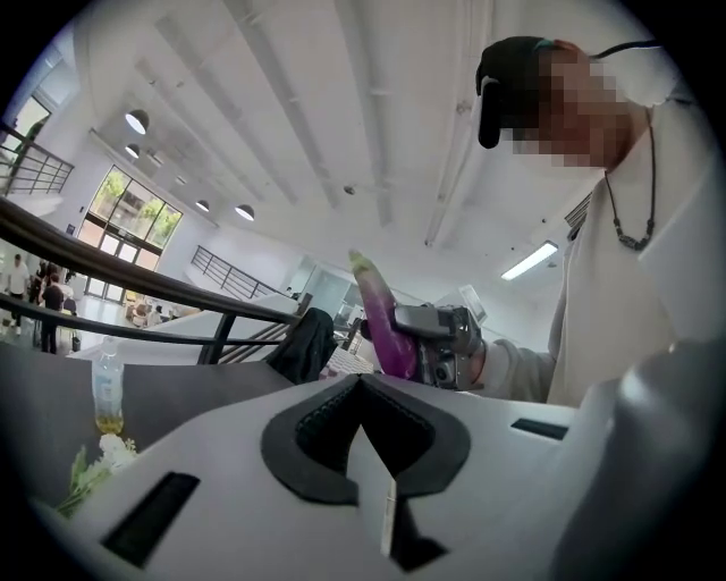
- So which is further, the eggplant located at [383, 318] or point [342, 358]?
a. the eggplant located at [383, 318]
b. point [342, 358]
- b
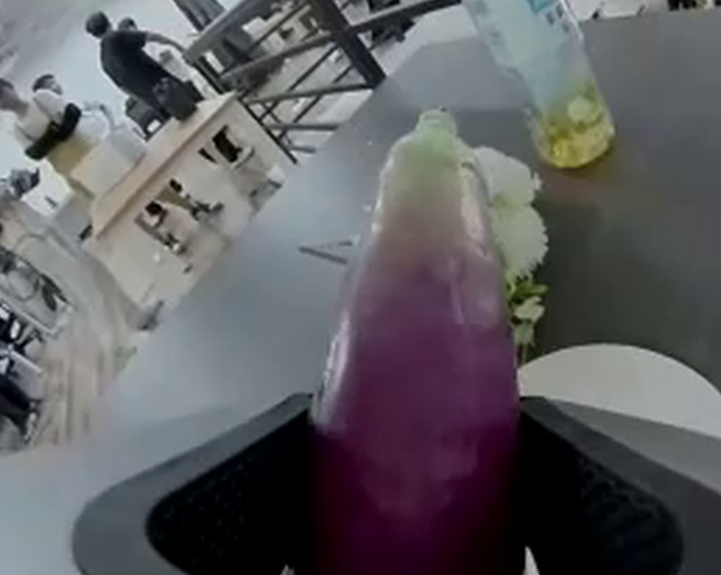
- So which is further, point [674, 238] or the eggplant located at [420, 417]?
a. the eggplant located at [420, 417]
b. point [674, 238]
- b
